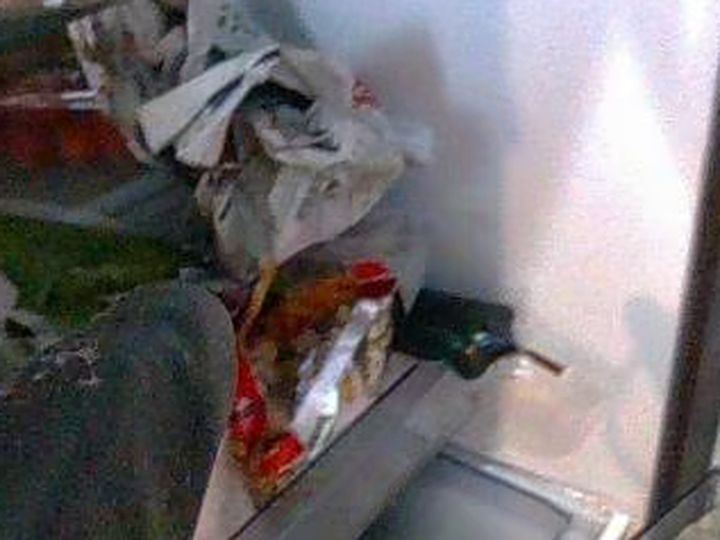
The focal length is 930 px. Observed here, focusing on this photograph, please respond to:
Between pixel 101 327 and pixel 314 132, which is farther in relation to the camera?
pixel 314 132

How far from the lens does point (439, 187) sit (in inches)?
20.34

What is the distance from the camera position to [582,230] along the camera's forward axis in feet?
1.566

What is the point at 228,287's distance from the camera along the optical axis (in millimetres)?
466

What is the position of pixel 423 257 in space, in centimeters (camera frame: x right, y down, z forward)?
(3.6, -0.6, 51.1)

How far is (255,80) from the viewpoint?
0.421 meters

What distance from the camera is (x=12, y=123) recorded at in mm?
495

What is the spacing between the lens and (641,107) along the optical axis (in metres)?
0.422

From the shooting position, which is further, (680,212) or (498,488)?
(498,488)

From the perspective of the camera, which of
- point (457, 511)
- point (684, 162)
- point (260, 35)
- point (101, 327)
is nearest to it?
point (101, 327)

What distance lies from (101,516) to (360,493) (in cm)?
50.5

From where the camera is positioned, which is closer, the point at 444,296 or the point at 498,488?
the point at 444,296

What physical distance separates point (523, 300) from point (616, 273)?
2.60 inches

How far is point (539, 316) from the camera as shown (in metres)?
0.528

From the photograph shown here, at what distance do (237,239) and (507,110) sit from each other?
0.489ft

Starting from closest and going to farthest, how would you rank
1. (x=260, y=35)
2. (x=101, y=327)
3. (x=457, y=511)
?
(x=101, y=327) → (x=260, y=35) → (x=457, y=511)

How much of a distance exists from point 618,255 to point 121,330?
16.53 inches

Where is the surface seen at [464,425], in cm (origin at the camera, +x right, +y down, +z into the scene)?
(7.2, 10.5, 62.0)

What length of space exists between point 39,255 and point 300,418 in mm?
141

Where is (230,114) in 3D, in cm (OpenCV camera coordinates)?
(-5.6, -6.9, 42.5)

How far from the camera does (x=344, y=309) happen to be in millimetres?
480

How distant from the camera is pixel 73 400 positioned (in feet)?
0.237

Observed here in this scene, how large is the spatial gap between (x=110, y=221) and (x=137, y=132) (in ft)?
0.151
